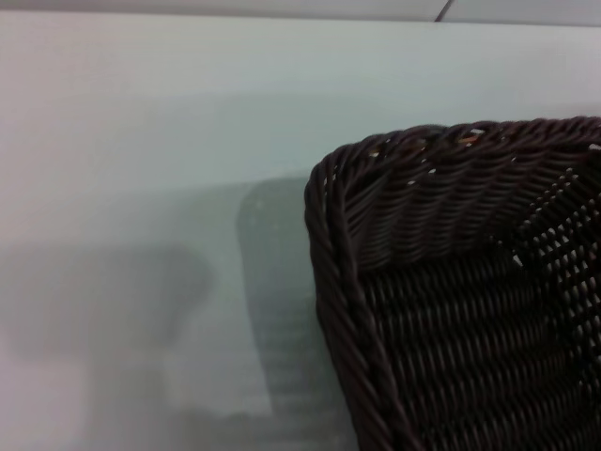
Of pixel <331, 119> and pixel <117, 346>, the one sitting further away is pixel <331, 119>.
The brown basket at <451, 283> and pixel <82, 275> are 20.8 cm apart.
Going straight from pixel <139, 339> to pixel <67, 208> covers 8.0 cm.
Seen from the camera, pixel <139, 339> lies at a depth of 27.9 cm.
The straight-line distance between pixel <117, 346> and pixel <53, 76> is 16.4 cm.
